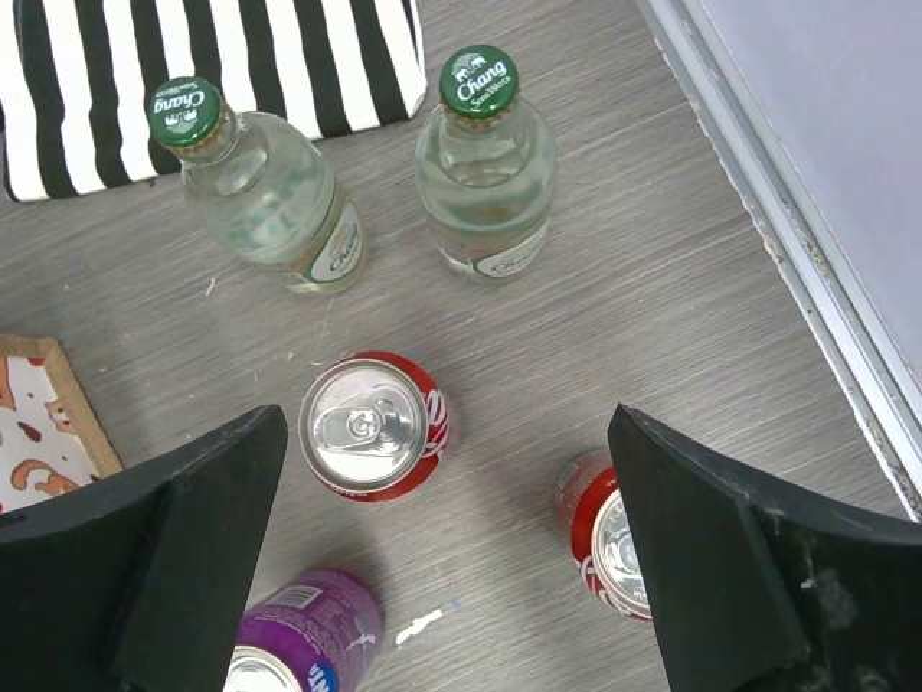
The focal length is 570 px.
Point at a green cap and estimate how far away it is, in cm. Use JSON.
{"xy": [479, 85], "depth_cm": 18.7}
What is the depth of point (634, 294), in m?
0.339
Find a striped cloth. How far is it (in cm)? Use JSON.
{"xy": [334, 65], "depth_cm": 36.4}
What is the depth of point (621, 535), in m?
0.214
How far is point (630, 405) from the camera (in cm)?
33.0
